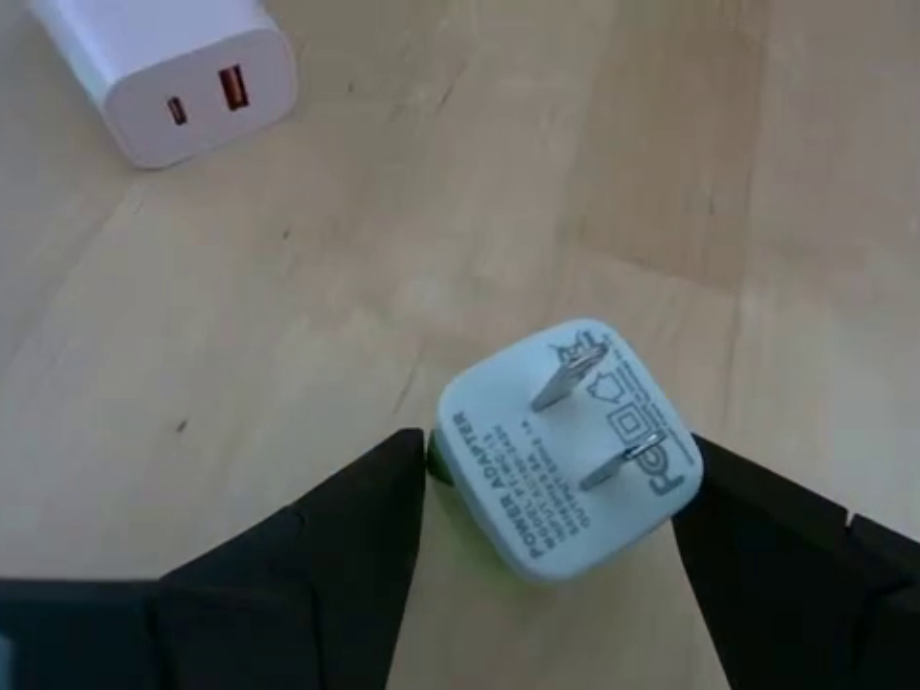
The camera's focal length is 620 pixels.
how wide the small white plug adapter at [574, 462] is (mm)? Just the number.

33

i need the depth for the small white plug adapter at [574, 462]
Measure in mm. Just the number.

86

